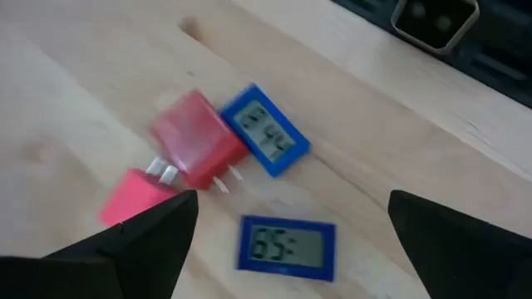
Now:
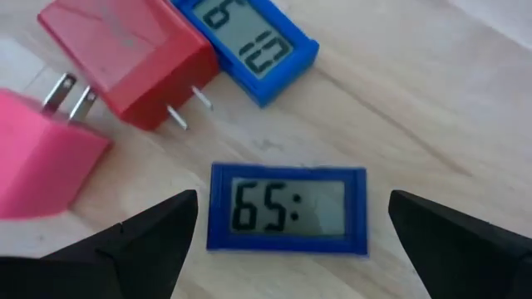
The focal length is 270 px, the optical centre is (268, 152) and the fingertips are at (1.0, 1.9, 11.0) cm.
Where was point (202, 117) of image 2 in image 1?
[237, 183]
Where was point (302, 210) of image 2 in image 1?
[295, 248]
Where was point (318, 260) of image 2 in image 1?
[305, 281]
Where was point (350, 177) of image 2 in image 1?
[325, 229]
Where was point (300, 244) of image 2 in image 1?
[292, 270]
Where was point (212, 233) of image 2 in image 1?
[238, 259]
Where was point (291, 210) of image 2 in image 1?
[287, 248]
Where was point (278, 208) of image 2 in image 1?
[279, 246]
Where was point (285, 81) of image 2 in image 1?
[289, 162]
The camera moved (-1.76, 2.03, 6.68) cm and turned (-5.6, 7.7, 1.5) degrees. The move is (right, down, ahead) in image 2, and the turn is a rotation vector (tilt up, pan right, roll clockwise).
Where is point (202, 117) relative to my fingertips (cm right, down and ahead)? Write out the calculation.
Same point in image 1: (237, 183)
Lens distortion: small
With the camera's turn undone = (237, 183) rotated by (5.6, -7.7, -1.5) degrees = (200, 158)
Shift in y = 158 − 117 = 41 px
Pixels from centre = 158 − 152 = 6 px
Depth = (focal length × move down − pixels from centre × move ahead) / shift = (270 × 2.03 − 6 × 6.68) / 41 = (548.1 − 40.08) / 41 = 508.02 / 41 = 12.4 cm
Right of the camera = (x − centre x) × depth / focal length = (202 − 268) × 12.4 / 270 = -3.0 cm
Down from the camera = (y − centre y) × depth / focal length = (117 − 152) × 12.4 / 270 = -1.6 cm
From the fingertips = (right, down, depth) − fingertips = (-3.0, -1.6, 12.4) − (1.0, 1.9, 11.0) = (-4.0, -3.5, 1.4) cm
Between the fingers? no
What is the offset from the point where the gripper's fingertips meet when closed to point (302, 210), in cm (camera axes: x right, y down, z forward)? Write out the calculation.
Same point in image 1: (295, 248)
Lens distortion: small
With the camera's turn undone = (295, 248) rotated by (5.6, -7.7, -1.5) degrees = (260, 219)
Shift in x = 260 − 302 = -42 px
Pixels from centre = 260 − 268 = -8 px
Depth = (focal length × move right − pixels from centre × move ahead) / shift = (270 × (-1.76) − (-8) × 6.68) / (-42) = (-475.2 − (-53.44)) / (-42) = -421.76 / (-42) = 10.0 cm
Right of the camera = (x − centre x) × depth / focal length = (302 − 268) × 10.0 / 270 = 1.3 cm
Down from the camera = (y − centre y) × depth / focal length = (210 − 152) × 10.0 / 270 = 2.1 cm
From the fingertips = (right, down, depth) − fingertips = (1.3, 2.1, 10.0) − (1.0, 1.9, 11.0) = (0.3, 0.2, -1.0) cm
Between the fingers? yes
